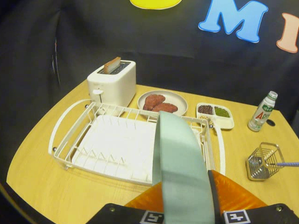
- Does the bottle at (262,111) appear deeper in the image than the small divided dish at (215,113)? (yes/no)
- No.
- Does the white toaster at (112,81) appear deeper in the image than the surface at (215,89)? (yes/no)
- No.
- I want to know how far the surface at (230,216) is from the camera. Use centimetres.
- About 5.2 centimetres.
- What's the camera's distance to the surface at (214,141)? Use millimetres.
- That's 469 millimetres.
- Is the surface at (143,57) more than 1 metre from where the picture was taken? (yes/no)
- No.
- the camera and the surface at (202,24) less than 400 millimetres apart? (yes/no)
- No.
